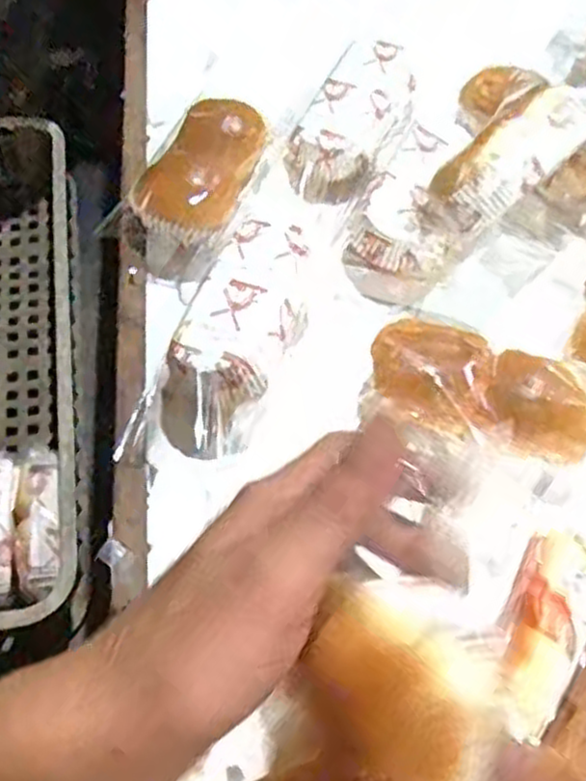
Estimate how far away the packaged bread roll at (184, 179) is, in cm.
57.3
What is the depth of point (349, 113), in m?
0.593
